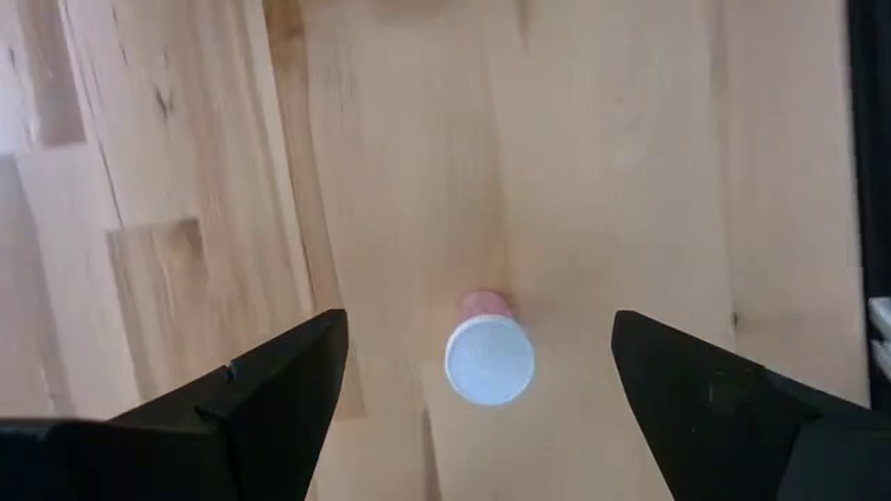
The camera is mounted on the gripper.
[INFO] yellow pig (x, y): No yellow pig visible
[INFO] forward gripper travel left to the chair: Not in the image
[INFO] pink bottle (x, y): (486, 347)
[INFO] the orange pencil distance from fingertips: No orange pencil visible
